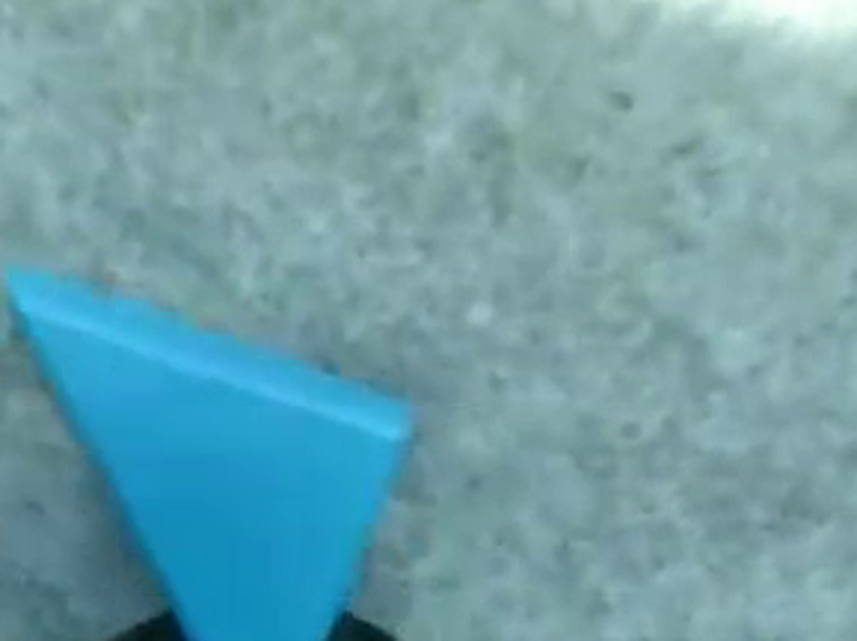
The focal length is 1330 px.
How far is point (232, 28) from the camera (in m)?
0.106
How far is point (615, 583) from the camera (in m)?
0.117
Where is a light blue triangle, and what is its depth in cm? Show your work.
Position in the image: (212, 470)
Edge pixels: (129, 527), (380, 392)
Size in pixels = sqrt((380 - 129)**2 + (527 - 392)**2) = 285 px
True size ~ 2.2 cm
Depth = focal length * true size / size in pixels = 1330 * 2.2 / 285 = 10.3 cm
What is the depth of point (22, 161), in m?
0.108
